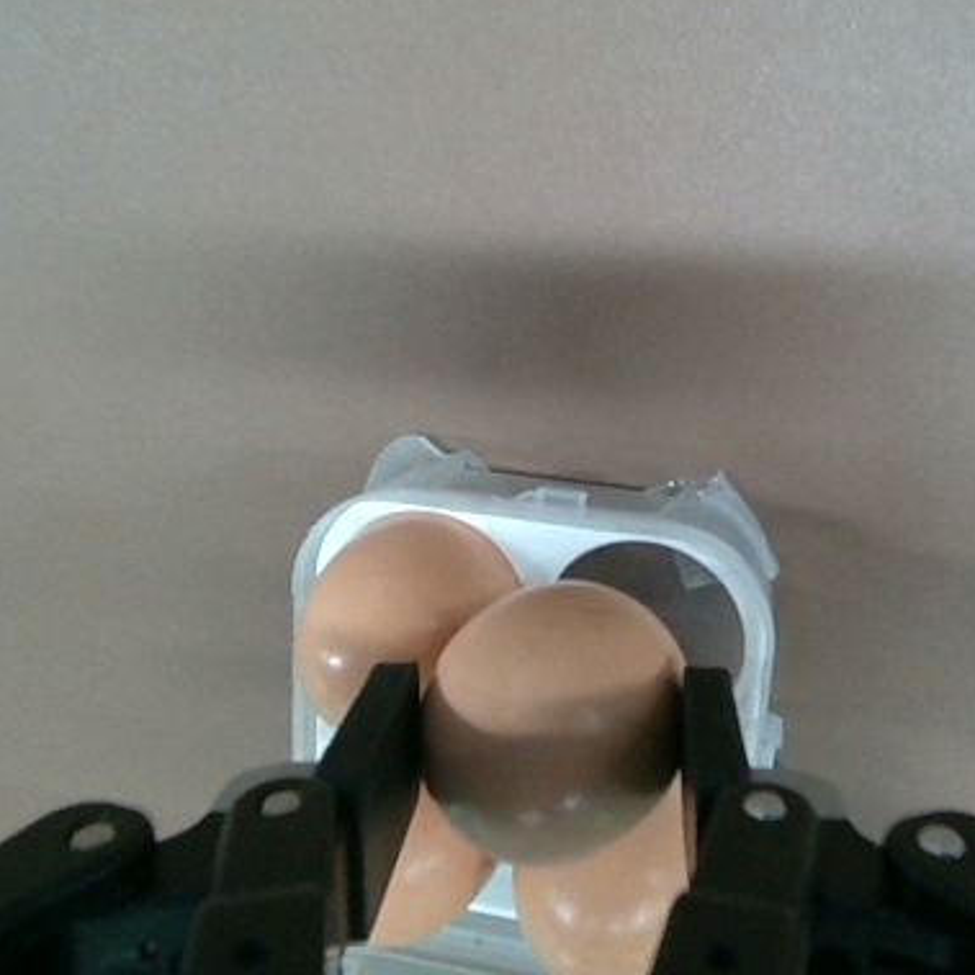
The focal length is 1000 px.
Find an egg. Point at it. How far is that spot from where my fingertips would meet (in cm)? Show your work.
Where the fingertips would meet: pixel (555, 724), depth ≈ 16.4 cm
Egg: pixel (549, 716), depth ≈ 14.3 cm
Ahead = object depth - fingertip depth = 14.3 - 16.4 = -2.1 cm
Right of the fingertips ≈ 0.0 cm
Down from the fingertips ≈ -0.9 cm
Total distance = sqrt(ahead^2 + right^2 + down^2) = sqrt((-2.1)^2 + 0.0^2 + (-0.9)^2) = 2.3 cm
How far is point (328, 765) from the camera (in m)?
0.128
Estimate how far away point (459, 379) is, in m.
0.235
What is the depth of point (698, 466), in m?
0.229
